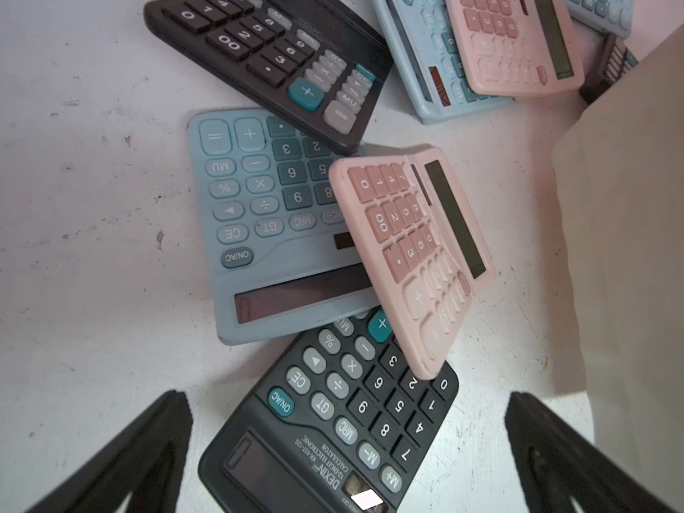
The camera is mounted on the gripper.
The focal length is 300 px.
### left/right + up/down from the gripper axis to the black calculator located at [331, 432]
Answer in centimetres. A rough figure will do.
left by 2 centimetres, down by 9 centimetres

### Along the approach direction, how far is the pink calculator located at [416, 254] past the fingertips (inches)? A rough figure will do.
4 inches

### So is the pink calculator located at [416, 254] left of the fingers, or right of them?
right

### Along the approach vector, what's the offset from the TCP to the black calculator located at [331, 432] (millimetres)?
53 millimetres

